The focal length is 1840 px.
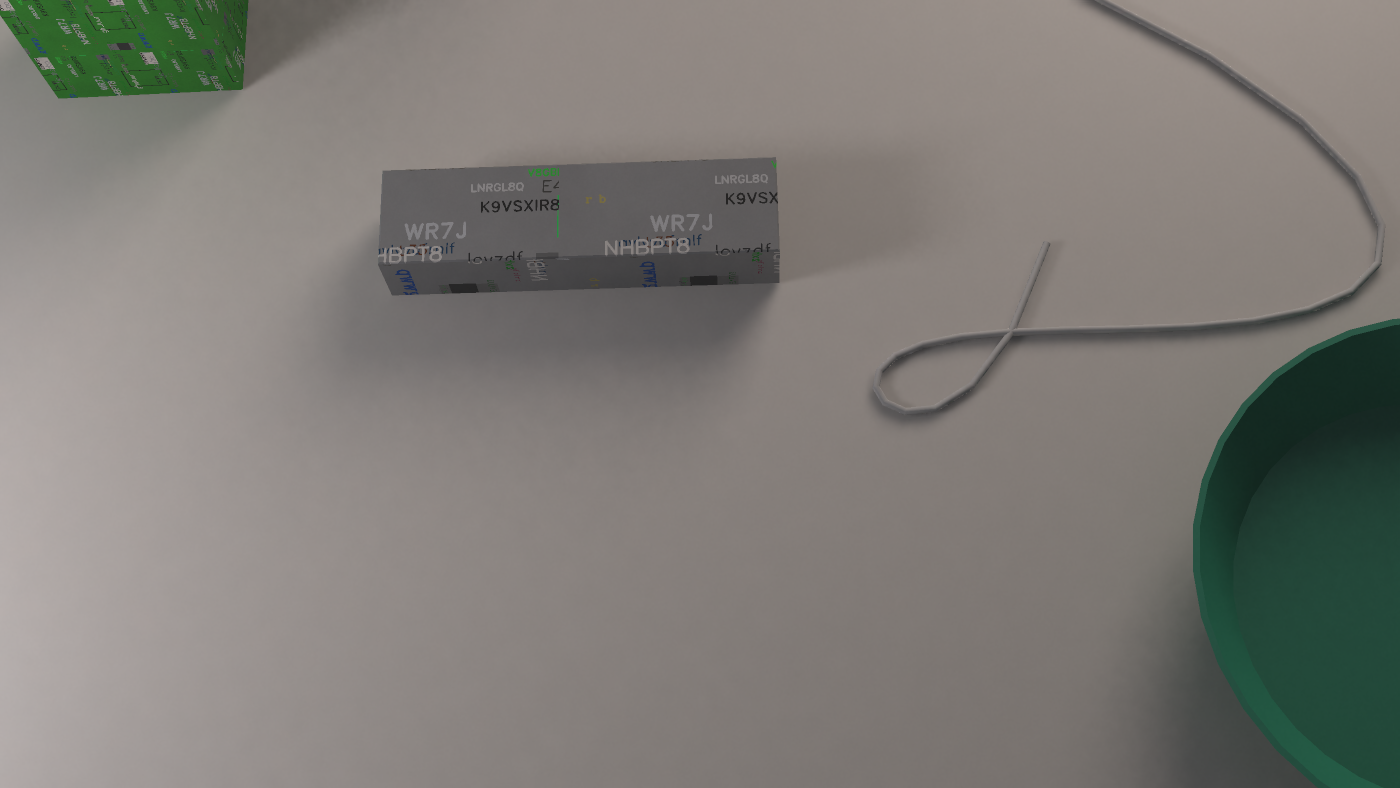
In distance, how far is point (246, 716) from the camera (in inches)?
32.58

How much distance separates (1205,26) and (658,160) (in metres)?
0.289

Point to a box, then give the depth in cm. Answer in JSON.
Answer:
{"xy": [580, 226], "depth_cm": 87.0}

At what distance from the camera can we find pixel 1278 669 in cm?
81.5

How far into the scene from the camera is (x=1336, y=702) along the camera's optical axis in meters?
0.809

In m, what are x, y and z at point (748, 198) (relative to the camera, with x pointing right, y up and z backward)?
(0.023, 0.093, -0.873)

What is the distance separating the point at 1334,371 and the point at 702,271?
296 millimetres

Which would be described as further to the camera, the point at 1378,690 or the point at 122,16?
the point at 122,16

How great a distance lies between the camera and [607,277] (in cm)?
88.6

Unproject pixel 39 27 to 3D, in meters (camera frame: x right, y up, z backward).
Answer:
(-0.319, 0.177, -0.887)

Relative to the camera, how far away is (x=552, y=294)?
899mm

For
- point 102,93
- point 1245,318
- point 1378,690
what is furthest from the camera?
point 102,93

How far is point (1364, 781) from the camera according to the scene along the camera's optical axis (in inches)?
31.22

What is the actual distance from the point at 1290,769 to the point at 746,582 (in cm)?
25.2

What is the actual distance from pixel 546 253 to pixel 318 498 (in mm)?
158

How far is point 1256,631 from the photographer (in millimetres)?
822

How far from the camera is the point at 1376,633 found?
0.820 meters
